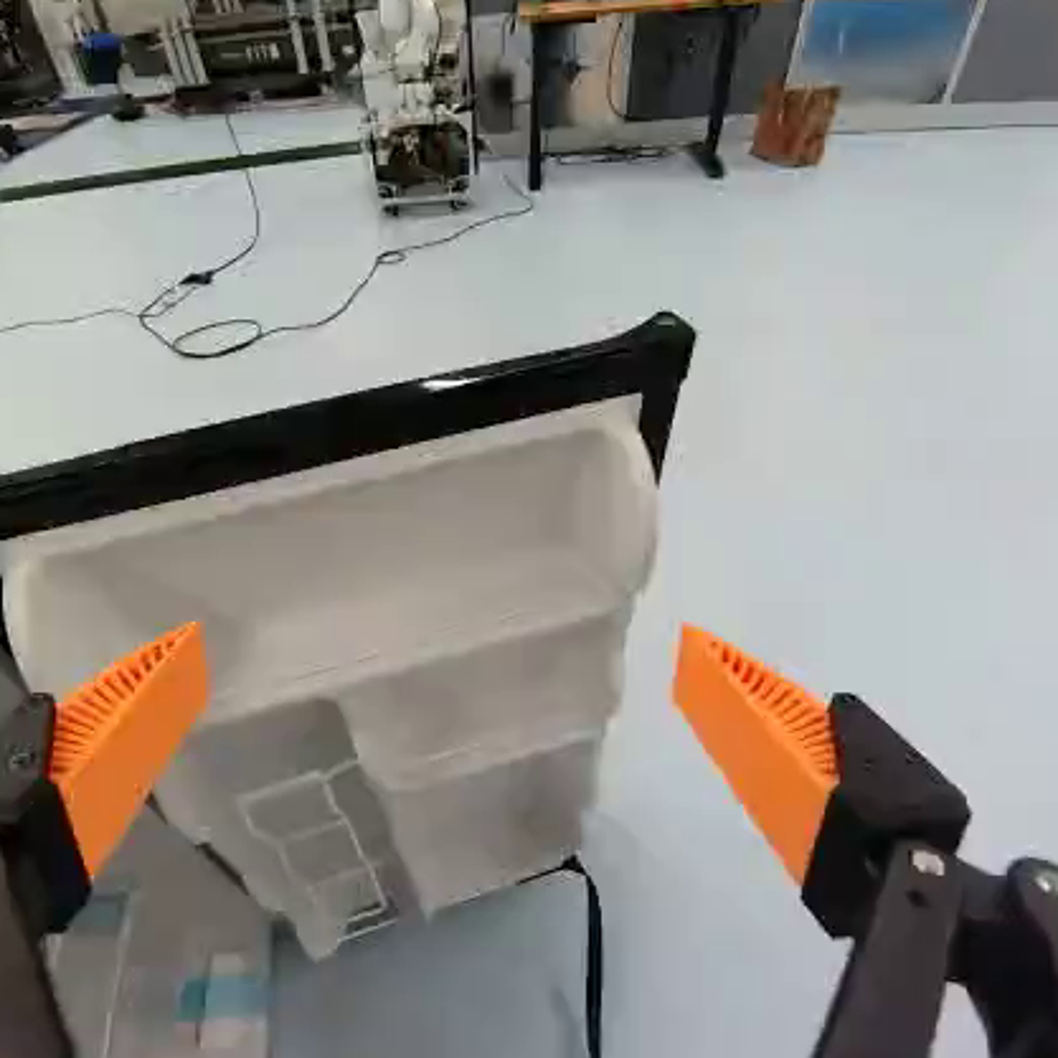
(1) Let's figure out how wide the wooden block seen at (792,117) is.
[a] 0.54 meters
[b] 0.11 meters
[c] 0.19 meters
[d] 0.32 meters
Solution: d
